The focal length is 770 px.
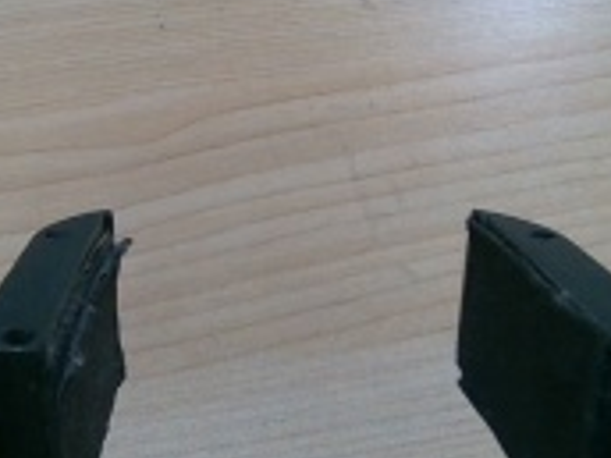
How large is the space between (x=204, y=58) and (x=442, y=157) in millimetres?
72

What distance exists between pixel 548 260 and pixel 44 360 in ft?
0.183

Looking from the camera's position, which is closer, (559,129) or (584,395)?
(584,395)

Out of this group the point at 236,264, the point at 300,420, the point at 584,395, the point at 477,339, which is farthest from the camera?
the point at 236,264

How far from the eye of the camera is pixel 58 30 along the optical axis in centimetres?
22.2

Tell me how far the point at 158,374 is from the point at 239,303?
0.081 feet

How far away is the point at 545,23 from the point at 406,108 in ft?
0.188

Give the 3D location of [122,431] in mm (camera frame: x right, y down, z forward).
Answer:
(-38, 42, 155)

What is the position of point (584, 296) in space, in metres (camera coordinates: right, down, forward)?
(0.028, 0.007, 0.082)

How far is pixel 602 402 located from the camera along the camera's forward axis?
0.076 m

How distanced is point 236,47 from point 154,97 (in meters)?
0.030

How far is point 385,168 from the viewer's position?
20.1cm

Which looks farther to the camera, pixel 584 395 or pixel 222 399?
pixel 222 399

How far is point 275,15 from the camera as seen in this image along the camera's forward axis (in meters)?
0.232

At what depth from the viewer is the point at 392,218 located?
191 millimetres

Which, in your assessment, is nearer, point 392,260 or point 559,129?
point 392,260

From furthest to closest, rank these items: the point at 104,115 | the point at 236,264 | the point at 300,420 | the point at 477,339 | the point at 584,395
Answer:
1. the point at 104,115
2. the point at 236,264
3. the point at 300,420
4. the point at 477,339
5. the point at 584,395

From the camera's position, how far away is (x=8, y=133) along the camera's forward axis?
0.198 metres

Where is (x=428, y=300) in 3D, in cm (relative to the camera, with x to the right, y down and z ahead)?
(2.7, 1.6, 17.9)

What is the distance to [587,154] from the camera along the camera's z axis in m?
0.208

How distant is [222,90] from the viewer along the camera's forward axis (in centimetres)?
21.2

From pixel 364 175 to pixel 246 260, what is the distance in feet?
0.129

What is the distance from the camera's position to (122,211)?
0.612 ft
